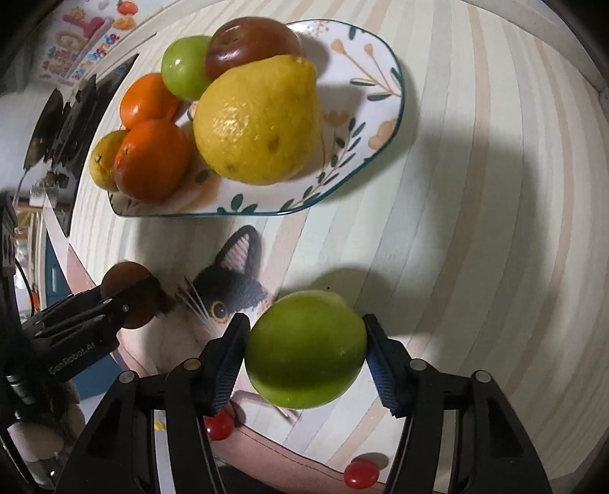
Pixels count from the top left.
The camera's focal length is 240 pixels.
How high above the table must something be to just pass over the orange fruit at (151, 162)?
5.8 centimetres
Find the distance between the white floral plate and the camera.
11.0 centimetres
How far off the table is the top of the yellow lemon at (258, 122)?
6.9 centimetres
